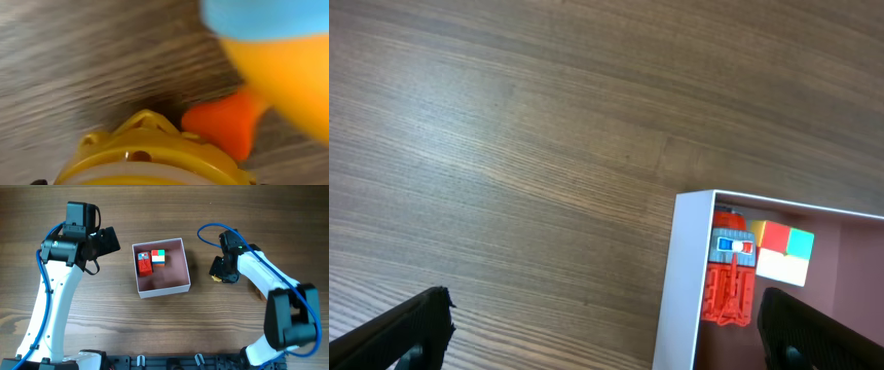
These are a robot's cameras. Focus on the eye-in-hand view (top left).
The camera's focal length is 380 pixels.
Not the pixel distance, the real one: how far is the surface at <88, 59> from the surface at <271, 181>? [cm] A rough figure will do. 7 centimetres.
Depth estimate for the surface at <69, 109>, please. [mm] 114 millimetres.
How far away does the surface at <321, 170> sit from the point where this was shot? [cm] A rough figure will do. 11 centimetres.
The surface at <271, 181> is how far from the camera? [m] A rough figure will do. 0.12 metres.
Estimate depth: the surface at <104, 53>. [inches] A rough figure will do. 4 inches.
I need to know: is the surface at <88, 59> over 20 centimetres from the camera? No.
